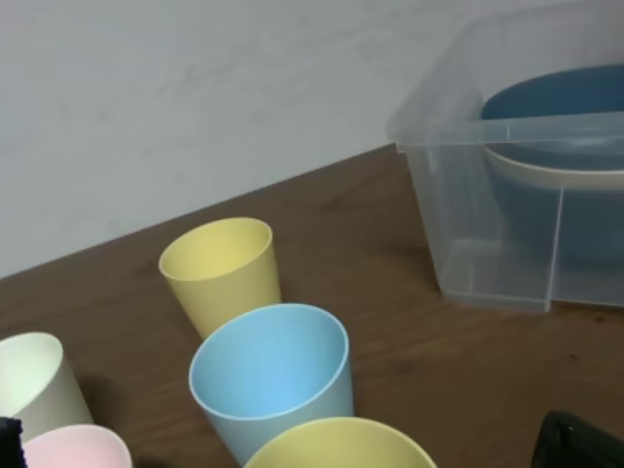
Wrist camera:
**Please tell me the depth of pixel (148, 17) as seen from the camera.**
56.0 cm

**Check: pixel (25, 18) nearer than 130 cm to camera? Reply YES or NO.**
YES

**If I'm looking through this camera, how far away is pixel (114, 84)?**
57.5 cm

